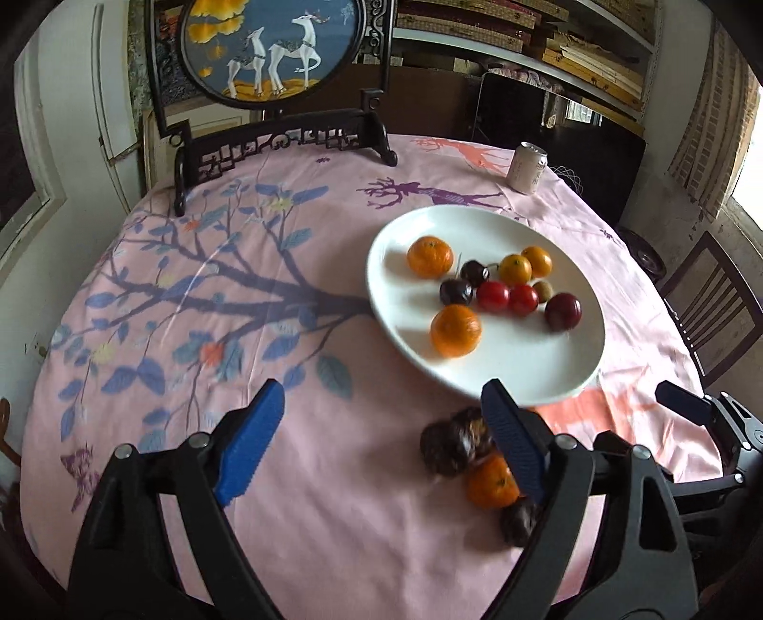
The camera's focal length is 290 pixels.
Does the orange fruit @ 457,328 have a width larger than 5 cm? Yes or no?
No
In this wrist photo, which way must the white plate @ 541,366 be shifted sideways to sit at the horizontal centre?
Left
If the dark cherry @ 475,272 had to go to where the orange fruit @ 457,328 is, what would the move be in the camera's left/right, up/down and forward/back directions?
Left 3.5 cm, then down 4.9 cm, then back 6.1 cm
